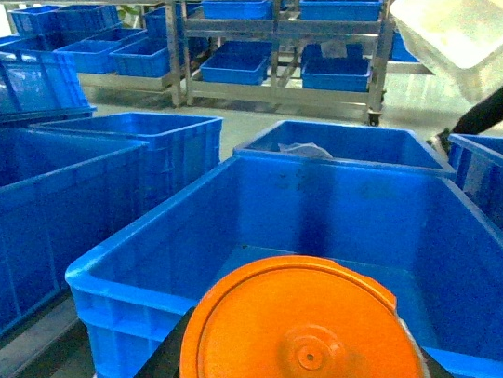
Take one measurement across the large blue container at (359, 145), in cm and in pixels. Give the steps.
Physical size ≈ 35.9 cm
Edge pixels: (262, 132), (440, 156)
Size in the image = sqrt((440 - 262)^2 + (156 - 132)^2) = 180 px
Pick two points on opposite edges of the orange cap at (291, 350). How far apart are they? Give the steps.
Physical size ≈ 4.1 cm
Edge pixels: (181, 350), (416, 350)
Size in the image = 416 - 181 = 235 px
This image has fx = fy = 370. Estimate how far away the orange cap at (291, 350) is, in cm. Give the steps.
Distance = focal length * physical size / size in the image = 370 * 4.1 / 235 = 6.5 cm
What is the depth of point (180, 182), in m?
0.87
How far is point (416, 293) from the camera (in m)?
0.55
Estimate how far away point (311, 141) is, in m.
1.01
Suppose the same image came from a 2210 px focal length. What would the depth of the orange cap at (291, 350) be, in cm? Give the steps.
Distance = focal length * physical size / size in the image = 2210 * 4.1 / 235 = 38.6 cm
